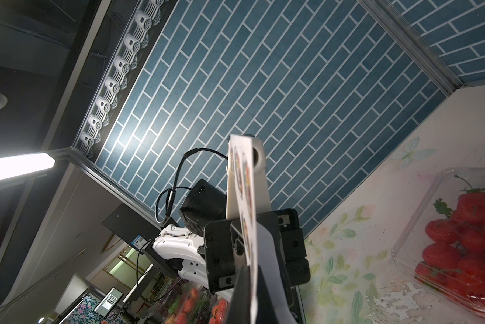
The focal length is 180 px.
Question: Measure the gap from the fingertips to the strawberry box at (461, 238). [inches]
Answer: 14.4 inches.

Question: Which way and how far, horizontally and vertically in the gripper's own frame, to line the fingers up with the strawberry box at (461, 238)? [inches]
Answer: 12.5 inches right, 4.7 inches down.

